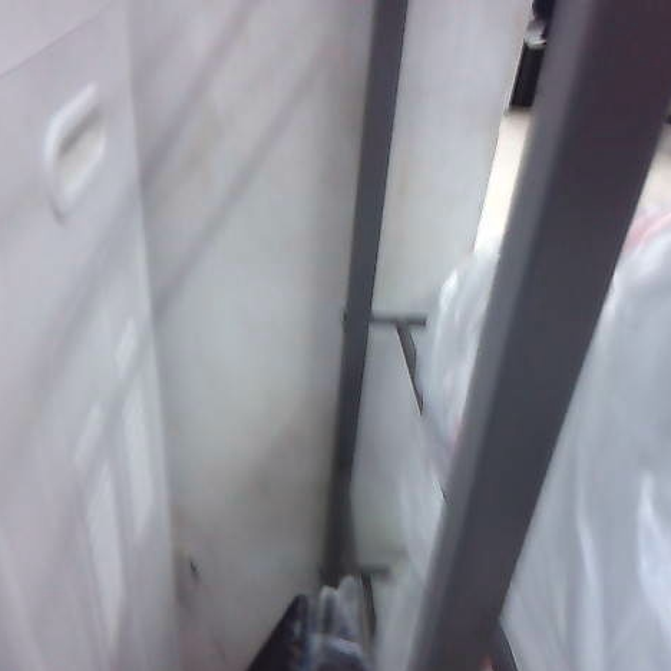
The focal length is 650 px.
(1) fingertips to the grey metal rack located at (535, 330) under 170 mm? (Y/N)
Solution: Y
